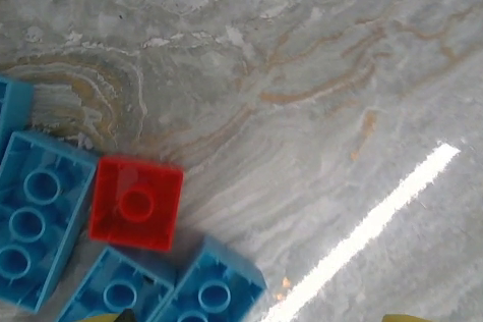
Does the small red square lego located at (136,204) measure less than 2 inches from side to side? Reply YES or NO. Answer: YES.
